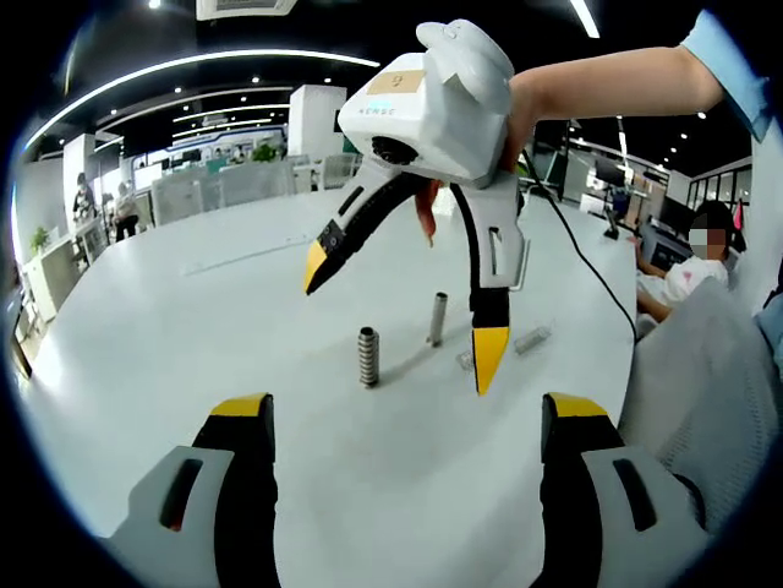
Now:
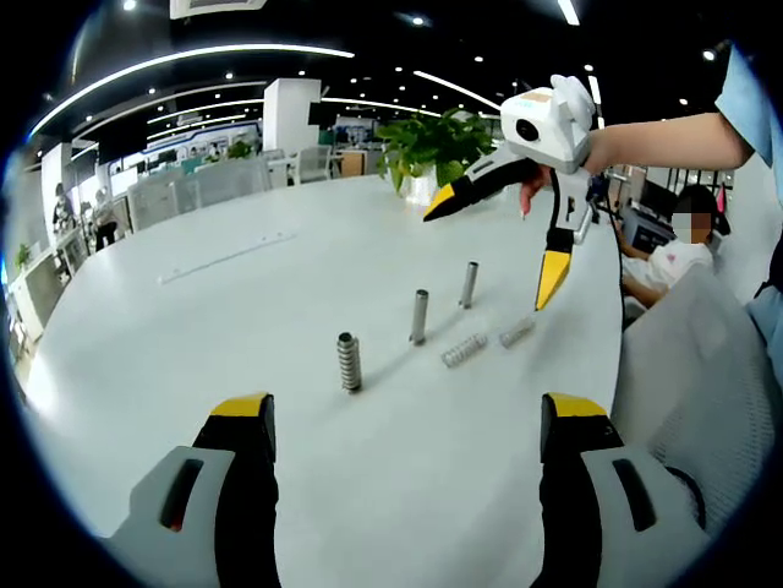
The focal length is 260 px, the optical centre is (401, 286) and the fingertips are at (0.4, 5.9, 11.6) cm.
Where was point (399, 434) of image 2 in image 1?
[412, 429]
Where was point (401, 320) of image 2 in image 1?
[420, 321]
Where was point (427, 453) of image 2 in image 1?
[438, 450]
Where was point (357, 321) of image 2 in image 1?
[378, 318]
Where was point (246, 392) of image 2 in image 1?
[249, 391]
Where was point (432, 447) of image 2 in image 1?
[443, 444]
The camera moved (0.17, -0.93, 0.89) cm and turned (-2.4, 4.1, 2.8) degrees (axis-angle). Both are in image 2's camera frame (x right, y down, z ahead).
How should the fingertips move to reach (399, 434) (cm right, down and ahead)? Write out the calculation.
Same point in image 1: (412, 429)
Lens distortion: too large to triangulate
Depth by eye: about 16.7 cm
Right of the camera: about -0.2 cm
Down from the camera: about 10.7 cm
Offset = (right, down, depth) - fingertips = (-0.2, 10.7, 16.7) - (0.4, 5.9, 11.6) = (-0.6, 4.8, 5.1) cm
Between the fingers? no
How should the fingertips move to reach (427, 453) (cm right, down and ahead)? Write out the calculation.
Same point in image 1: (438, 450)
Lens distortion: too large to triangulate
Depth by eye: about 15.4 cm
Right of the camera: about 1.8 cm
Down from the camera: about 11.7 cm
Offset = (right, down, depth) - fingertips = (1.8, 11.7, 15.4) - (0.4, 5.9, 11.6) = (1.4, 5.8, 3.8) cm
Between the fingers? no
